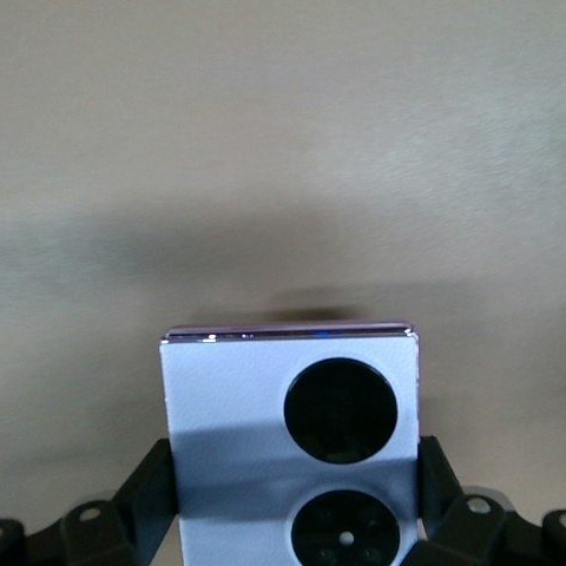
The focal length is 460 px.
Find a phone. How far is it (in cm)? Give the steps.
Pixel: (295, 423)
Opposite edges: (171, 446), (417, 442)
Apparent size = sqrt((417 - 171)**2 + (446 - 442)**2) = 246 px
Physical size ~ 7.1 cm
Distance = focal length * physical size / apparent size = 460 * 7.1 / 246 = 13.3 cm
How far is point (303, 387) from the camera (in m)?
0.125
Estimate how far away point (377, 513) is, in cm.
12.9
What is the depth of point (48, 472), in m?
0.189
